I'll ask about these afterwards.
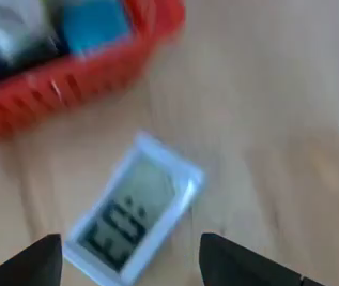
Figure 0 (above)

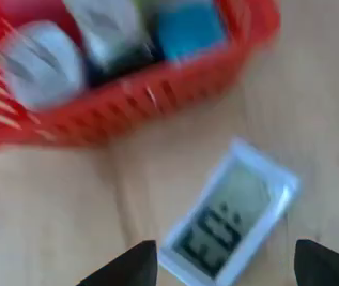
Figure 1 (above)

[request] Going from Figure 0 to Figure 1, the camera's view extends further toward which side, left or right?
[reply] left
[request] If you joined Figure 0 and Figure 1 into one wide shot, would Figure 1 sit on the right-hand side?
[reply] no
